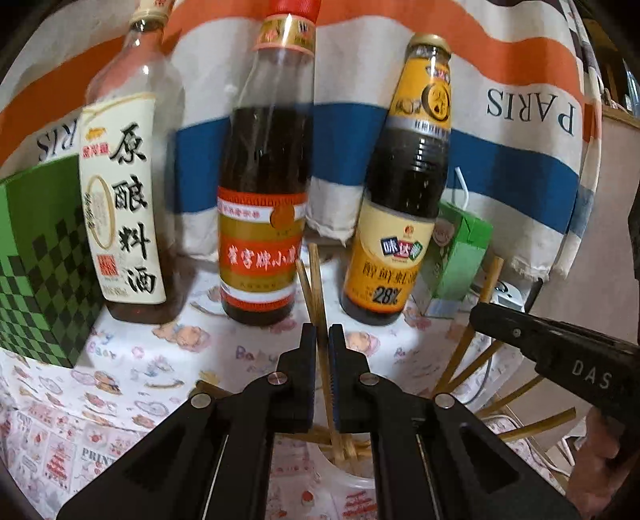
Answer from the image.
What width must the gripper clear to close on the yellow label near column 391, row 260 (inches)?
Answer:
My estimate is 2.2 in.
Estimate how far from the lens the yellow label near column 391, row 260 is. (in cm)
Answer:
The camera is 17.4 cm from the yellow label near column 391, row 260.
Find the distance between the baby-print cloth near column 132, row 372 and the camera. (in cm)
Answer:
The baby-print cloth near column 132, row 372 sits about 13.6 cm away.
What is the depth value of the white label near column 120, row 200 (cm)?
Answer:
Maybe 10.8 cm.
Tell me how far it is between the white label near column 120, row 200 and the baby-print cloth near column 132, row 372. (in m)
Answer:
Roughly 0.127 m.
